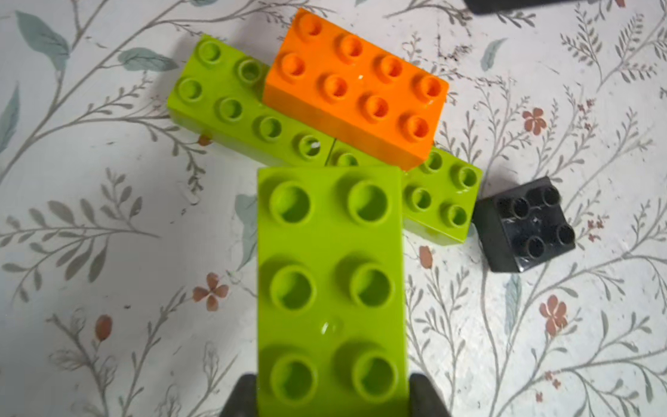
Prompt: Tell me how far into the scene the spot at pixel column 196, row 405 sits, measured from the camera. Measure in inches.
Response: 6.0 inches.

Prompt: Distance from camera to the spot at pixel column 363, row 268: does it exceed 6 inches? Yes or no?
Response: No.

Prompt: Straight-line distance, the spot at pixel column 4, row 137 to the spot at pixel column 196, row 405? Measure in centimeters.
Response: 11.6 centimeters.

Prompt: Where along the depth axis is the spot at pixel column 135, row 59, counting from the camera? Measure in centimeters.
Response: 16.0 centimeters.

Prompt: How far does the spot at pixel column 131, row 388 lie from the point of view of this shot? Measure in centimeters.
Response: 14.8 centimeters.

